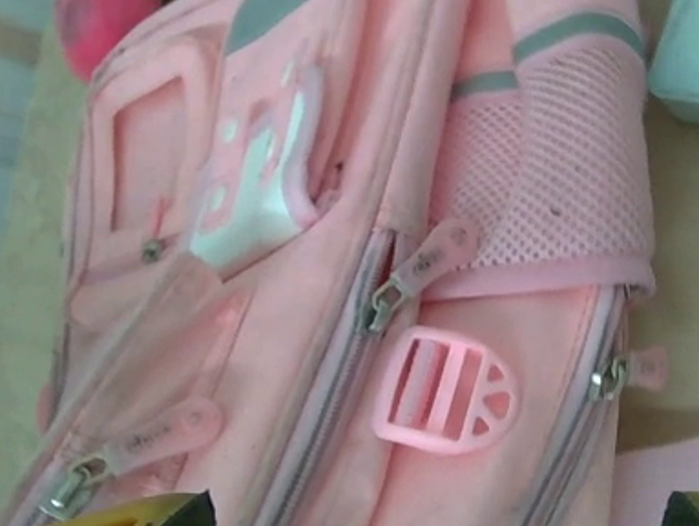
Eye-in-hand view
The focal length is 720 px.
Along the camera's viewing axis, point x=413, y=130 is 216 millimetres out.
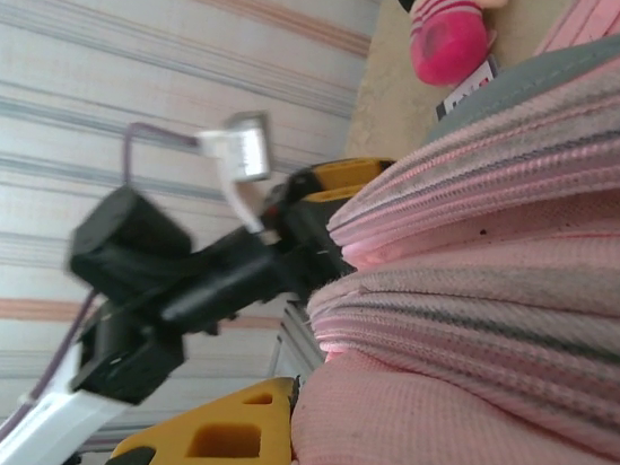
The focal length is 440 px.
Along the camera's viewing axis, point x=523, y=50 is 418 millimetres out.
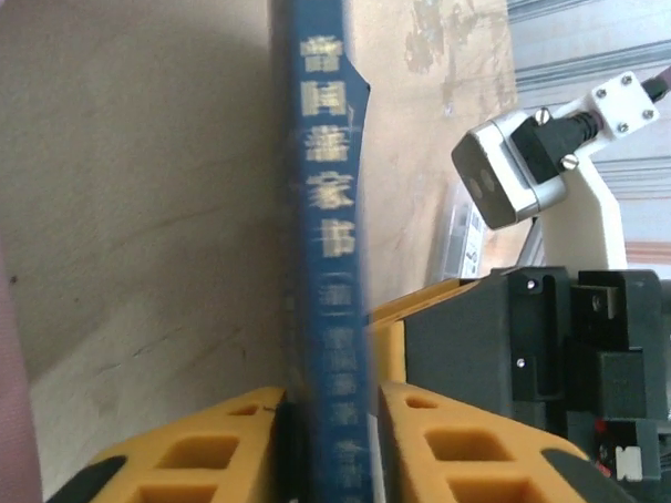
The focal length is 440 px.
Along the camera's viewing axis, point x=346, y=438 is 61 millimetres out.
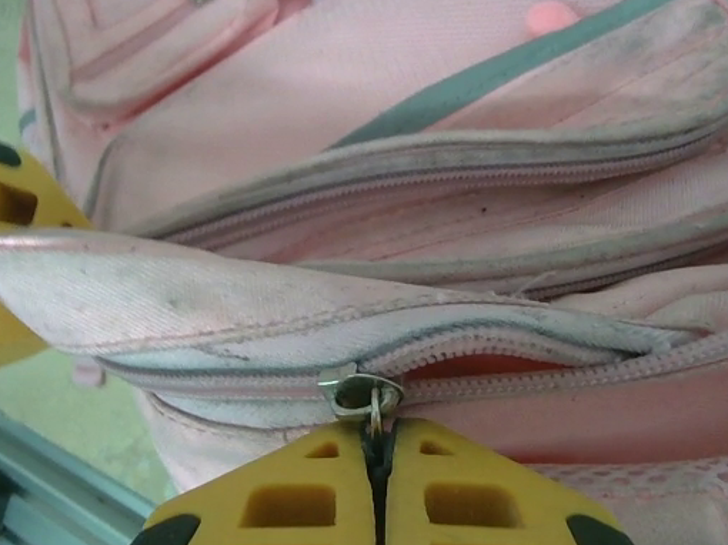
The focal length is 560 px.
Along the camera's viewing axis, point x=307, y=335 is 97 millimetres out.
